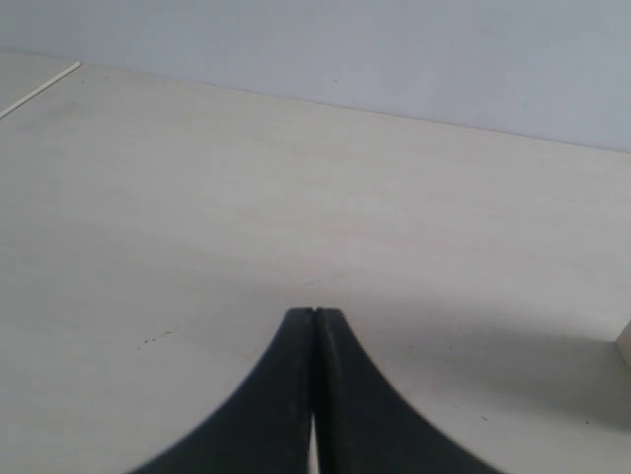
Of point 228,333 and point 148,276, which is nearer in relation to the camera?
point 228,333

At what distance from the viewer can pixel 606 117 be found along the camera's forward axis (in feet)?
2.127

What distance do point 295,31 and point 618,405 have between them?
51.9cm

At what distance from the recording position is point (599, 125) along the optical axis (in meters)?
0.657

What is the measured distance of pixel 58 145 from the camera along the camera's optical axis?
497 millimetres

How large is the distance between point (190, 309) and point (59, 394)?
0.305 feet

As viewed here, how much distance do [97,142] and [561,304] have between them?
46.8 cm

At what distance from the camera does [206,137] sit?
0.550 m

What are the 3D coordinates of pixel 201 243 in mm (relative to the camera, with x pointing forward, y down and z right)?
(403, 23, -93)

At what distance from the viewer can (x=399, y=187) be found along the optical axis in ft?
1.700

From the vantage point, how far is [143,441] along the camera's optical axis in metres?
0.266

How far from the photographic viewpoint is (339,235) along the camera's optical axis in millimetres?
436

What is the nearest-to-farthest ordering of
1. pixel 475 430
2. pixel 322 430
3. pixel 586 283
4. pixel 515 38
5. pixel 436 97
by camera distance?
pixel 322 430, pixel 475 430, pixel 586 283, pixel 515 38, pixel 436 97

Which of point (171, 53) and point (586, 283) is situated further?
point (171, 53)

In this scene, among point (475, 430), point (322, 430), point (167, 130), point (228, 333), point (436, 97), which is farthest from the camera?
point (436, 97)

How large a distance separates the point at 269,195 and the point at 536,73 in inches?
15.55

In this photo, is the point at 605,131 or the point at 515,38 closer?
the point at 515,38

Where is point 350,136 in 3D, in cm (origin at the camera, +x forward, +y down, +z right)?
(60.0, -9.7, 4.6)

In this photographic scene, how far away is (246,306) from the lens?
1.159 ft

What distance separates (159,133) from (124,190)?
0.116 m

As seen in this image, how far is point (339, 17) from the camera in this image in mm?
607

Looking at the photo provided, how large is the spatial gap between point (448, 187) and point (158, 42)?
42.1cm

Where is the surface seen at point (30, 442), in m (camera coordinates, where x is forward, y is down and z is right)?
(0.258, 0.120, -0.149)
